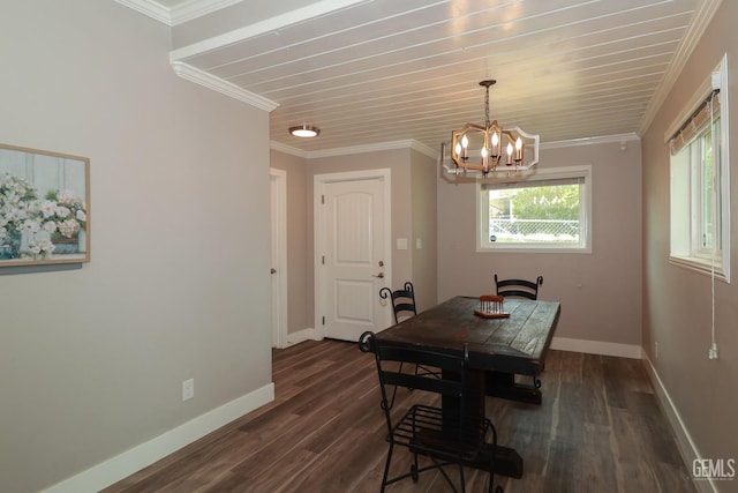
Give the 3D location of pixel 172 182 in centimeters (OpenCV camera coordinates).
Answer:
(-121, -39, 248)

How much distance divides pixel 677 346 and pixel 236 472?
2880 mm

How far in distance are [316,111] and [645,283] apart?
12.0 feet

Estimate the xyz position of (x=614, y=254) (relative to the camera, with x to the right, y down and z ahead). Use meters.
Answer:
(2.66, 0.09, 4.38)

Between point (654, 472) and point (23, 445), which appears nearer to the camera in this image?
point (23, 445)

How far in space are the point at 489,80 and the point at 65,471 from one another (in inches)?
129

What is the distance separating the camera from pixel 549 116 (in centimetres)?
363

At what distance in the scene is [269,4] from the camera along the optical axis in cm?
210

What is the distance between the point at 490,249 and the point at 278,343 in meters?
2.80

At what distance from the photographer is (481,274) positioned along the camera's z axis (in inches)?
197

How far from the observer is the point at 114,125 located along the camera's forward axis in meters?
2.16

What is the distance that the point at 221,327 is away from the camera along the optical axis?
282cm

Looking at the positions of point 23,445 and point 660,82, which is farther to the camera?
point 660,82

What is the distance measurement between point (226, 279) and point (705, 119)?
2970 millimetres

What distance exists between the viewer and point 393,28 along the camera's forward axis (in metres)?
2.12

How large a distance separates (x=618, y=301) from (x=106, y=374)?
466cm

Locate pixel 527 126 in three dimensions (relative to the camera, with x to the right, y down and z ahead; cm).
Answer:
(155, -117, 394)

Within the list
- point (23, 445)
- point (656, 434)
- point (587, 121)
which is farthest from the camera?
point (587, 121)

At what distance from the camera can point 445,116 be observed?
364cm

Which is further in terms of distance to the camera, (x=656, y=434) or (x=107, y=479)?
(x=656, y=434)

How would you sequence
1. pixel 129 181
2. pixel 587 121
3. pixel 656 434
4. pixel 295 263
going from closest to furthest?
pixel 129 181, pixel 656 434, pixel 587 121, pixel 295 263

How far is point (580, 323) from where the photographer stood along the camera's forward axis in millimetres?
4547

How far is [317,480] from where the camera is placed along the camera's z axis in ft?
7.20
